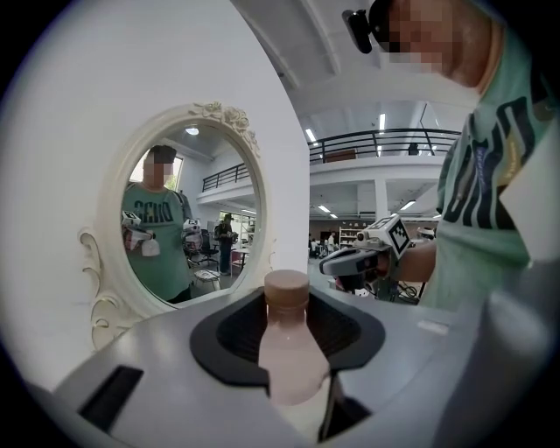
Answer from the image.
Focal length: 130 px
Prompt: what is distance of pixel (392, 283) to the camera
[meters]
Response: 0.216 meters

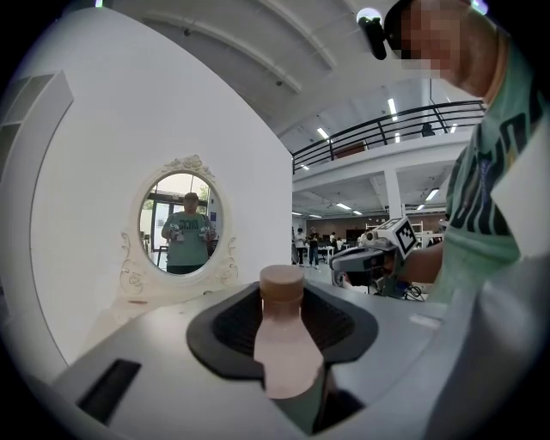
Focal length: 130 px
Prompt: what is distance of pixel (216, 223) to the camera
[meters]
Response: 0.759 meters

